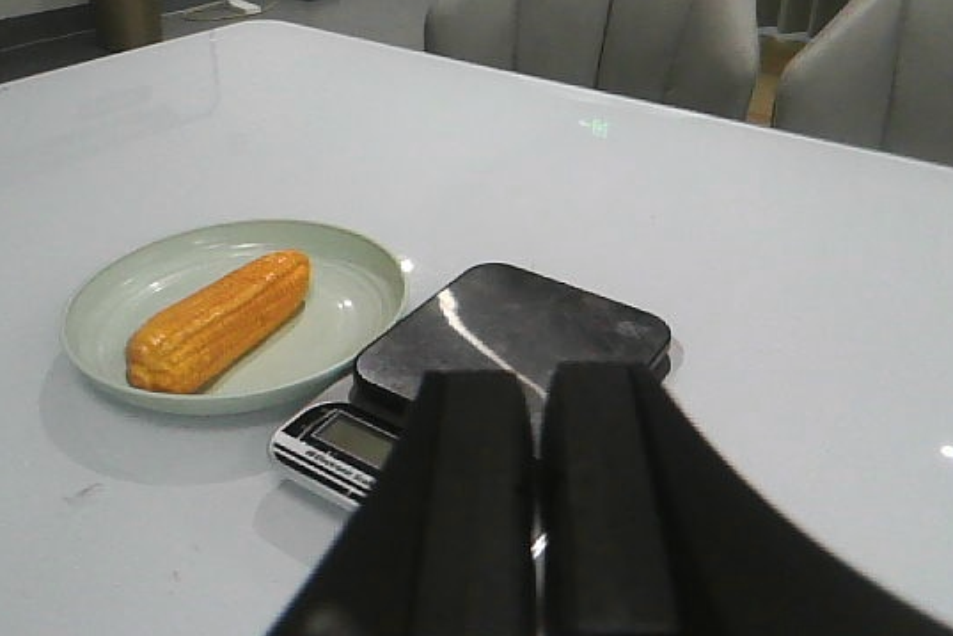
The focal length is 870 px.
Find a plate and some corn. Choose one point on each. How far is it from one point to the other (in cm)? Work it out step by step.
Plate: pixel (357, 288), depth ≈ 57.4 cm
Corn: pixel (192, 341), depth ≈ 46.6 cm
Gap across the image ≈ 6.9 cm
Depth gap = 57.4 − 46.6 = 10.8 cm
Total distance = √(gap across the image² + depth gap²) = √(6.9² + 10.8²) = 12.8 cm
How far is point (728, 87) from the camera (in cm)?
109.4
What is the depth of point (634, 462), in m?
0.09
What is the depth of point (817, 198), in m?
0.76
